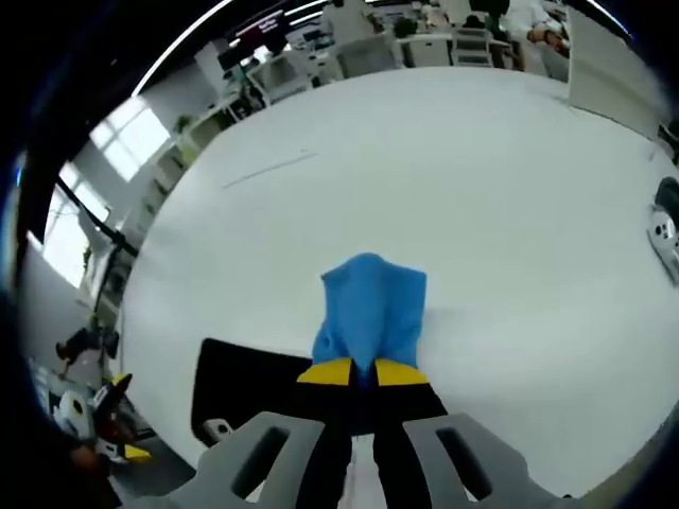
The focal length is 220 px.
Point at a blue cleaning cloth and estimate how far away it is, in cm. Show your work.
Location: (373, 296)
Opposite edges: (325, 308), (421, 322)
Span in pixels = √((421 - 325)² + (322 - 308)²) = 97 px
Physical span ≈ 5.4 cm
Depth = focal length × physical span / span in pixels = 220 × 5.4 / 97 = 12.2 cm
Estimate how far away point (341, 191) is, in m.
0.324
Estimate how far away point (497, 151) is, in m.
0.281
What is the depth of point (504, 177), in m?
0.251
